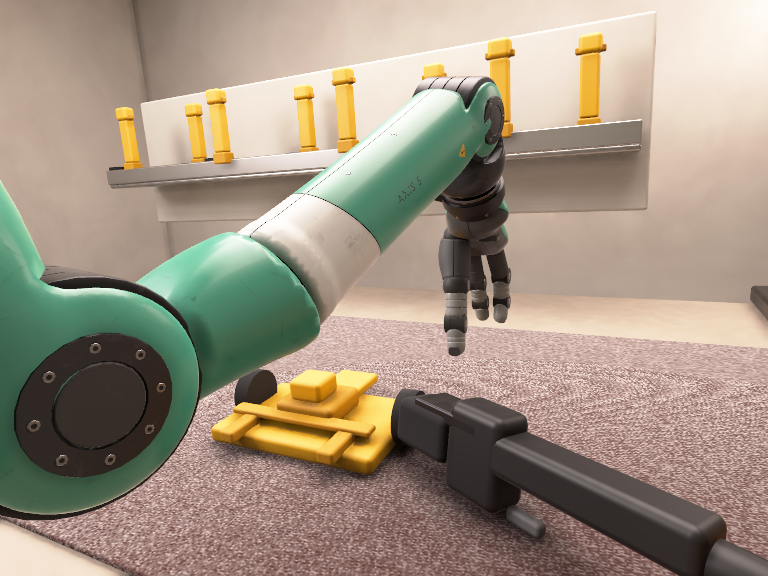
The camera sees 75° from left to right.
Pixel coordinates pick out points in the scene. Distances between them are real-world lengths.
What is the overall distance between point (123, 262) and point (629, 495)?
3388 mm

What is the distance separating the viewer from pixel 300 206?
1.047ft

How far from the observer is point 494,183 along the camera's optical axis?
481 mm

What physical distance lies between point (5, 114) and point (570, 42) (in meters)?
2.757

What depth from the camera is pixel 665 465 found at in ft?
2.277

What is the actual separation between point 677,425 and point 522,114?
1.110m

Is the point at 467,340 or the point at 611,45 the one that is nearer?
the point at 467,340

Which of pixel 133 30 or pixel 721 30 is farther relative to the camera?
pixel 133 30

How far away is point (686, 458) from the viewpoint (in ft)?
2.321

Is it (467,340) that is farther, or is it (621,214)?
(621,214)

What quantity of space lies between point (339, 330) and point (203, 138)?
1178mm

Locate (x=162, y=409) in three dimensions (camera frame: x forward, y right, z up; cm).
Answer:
(22.3, -9.9, -5.4)

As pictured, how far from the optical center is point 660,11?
6.644ft

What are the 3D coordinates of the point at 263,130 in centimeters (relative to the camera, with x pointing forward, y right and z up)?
(204.3, -49.0, 64.1)

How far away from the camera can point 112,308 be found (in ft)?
0.682

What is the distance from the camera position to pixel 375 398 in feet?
2.947

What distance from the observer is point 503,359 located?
112.4cm

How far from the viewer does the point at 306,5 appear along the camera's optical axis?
2.698m

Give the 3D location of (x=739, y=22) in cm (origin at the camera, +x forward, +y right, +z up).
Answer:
(192.5, 136.3, 101.8)

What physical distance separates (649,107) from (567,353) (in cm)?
81.1

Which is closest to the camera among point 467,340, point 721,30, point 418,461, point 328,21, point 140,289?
point 140,289

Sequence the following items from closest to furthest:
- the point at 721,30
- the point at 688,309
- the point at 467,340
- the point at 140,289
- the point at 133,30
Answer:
the point at 140,289, the point at 467,340, the point at 688,309, the point at 721,30, the point at 133,30

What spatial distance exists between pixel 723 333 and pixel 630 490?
964 millimetres
